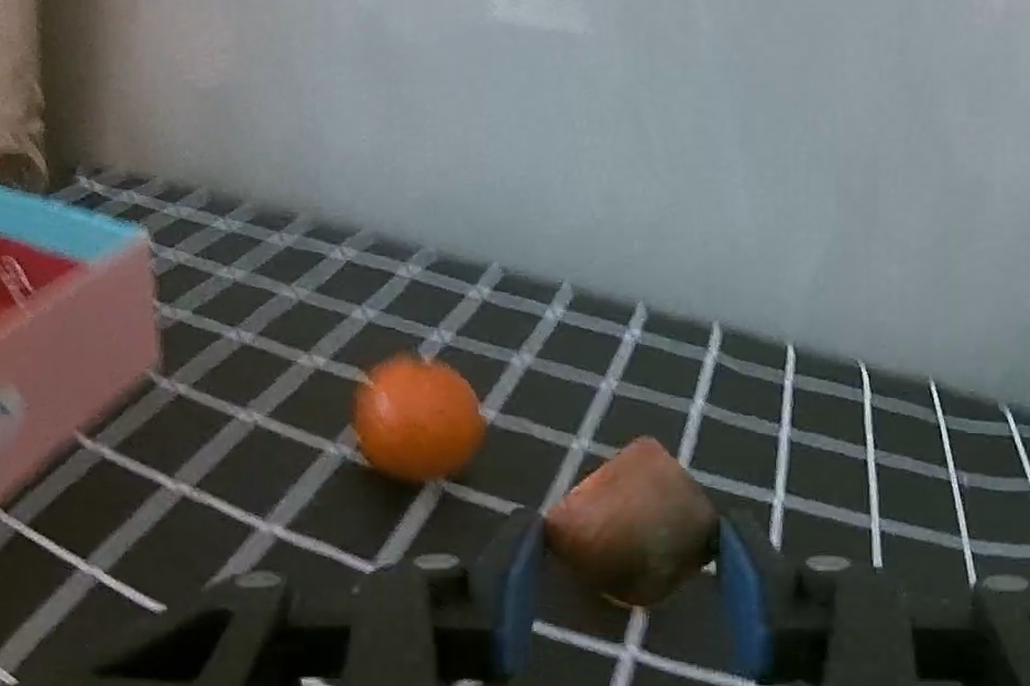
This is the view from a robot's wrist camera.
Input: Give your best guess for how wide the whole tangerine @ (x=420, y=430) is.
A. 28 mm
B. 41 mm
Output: B
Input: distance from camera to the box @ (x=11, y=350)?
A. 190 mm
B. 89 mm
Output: A
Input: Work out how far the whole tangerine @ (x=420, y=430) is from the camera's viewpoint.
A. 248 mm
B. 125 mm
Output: A
